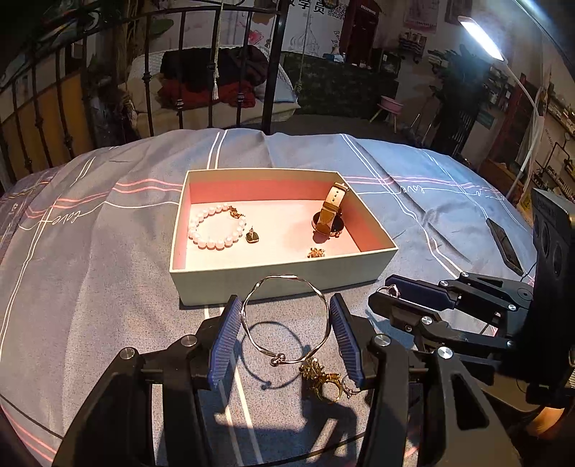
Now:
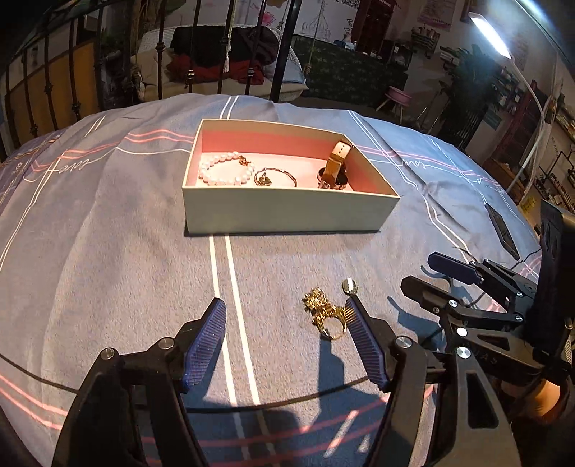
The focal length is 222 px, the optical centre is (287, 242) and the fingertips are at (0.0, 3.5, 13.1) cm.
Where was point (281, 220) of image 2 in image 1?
[275, 288]
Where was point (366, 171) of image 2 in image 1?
[362, 216]
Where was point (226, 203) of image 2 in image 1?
[216, 282]
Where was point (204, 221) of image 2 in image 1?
[197, 297]
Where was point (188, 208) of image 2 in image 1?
[180, 288]
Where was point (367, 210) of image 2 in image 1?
[363, 266]
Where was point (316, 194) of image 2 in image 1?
[308, 264]
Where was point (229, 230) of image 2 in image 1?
[223, 301]
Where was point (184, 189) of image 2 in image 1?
[173, 273]
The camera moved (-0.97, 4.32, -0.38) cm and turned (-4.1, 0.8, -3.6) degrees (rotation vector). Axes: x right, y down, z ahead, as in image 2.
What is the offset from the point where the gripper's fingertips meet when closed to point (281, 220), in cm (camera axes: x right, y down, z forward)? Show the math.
Same point in image 1: (275, 288)
Lens distortion: small
Without the rotation = (275, 288) rotated by (4.1, -0.8, 3.6) degrees = (270, 271)
Disparity in y = 271 − 220 = 51 px
Pixels from centre = 271 − 242 = 29 px
Depth = (focal length × move down − pixels from centre × move ahead) ÷ disparity = (222 × 4.32 − 29 × (-0.38)) ÷ 51 = (959.04 − (-11.02)) ÷ 51 = 970.06 ÷ 51 = 19.0 cm
Right of the camera = (x − centre x) × depth ÷ focal length = (281 − 287) × 19.0 ÷ 222 = -0.5 cm
Down from the camera = (y − centre y) × depth ÷ focal length = (220 − 242) × 19.0 ÷ 222 = -1.9 cm
Offset = (right, down, depth) − fingertips = (-0.5, -1.9, 19.0) − (0.0, 3.5, 13.1) = (-0.5, -5.4, 5.9) cm
Would closing now pinch that exact spot? no
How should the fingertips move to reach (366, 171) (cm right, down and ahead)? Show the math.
Same point in image 1: (362, 216)
Lens distortion: too large to triangulate
Estimated depth ≈ 24.3 cm
Right of the camera ≈ 9.5 cm
Down from the camera ≈ -8.5 cm
Offset = (right, down, depth) − fingertips = (9.5, -8.5, 24.3) − (0.0, 3.5, 13.1) = (9.5, -12.0, 11.2) cm
Would closing now pinch that exact spot? no
